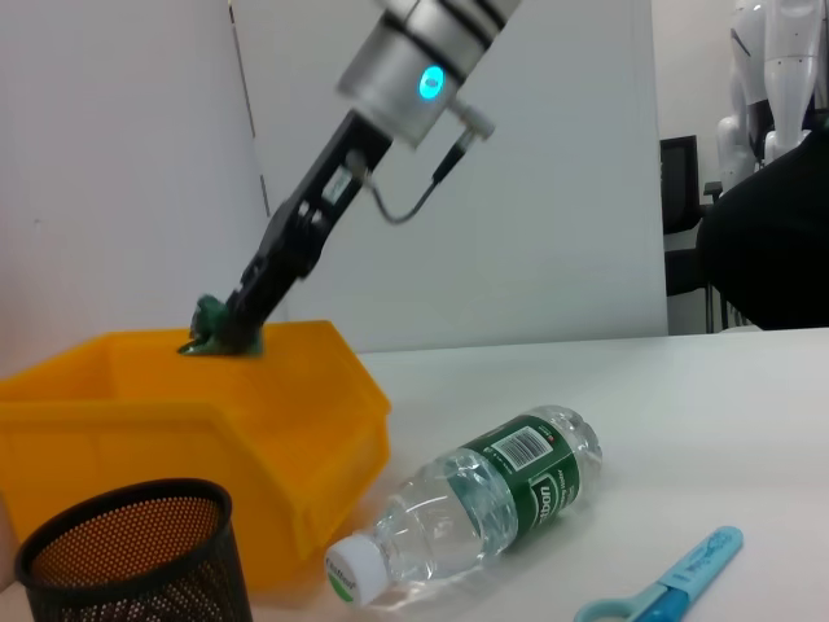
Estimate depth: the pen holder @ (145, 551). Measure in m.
0.350 m
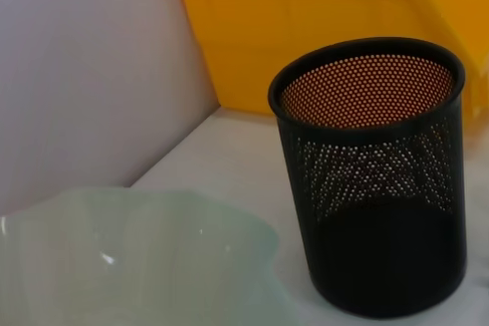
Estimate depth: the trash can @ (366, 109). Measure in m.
0.303 m
